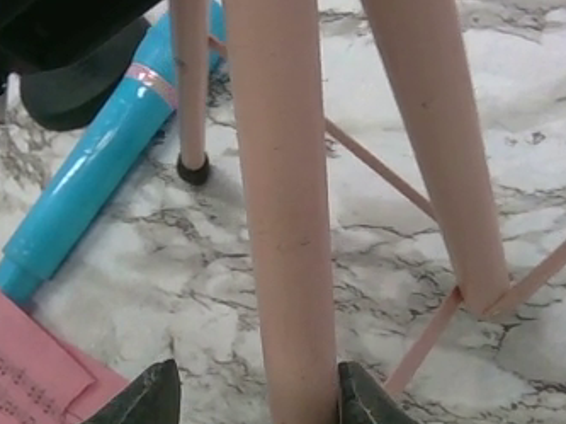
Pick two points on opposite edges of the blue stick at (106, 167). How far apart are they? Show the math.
Physical size ≈ 3.4 cm
Edges: (74, 146), (124, 179)
Size in the image = √((124 − 74)² + (179 − 146)²) = 60 px
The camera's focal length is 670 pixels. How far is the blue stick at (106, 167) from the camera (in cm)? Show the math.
Depth = focal length × physical size ÷ size in the image = 670 × 3.4 ÷ 60 = 38.0 cm
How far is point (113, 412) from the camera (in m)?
0.112
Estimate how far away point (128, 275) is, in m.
0.387
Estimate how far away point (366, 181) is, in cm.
35.1
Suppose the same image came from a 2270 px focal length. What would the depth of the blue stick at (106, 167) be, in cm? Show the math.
Depth = focal length × physical size ÷ size in the image = 2270 × 3.4 ÷ 60 = 128.6 cm
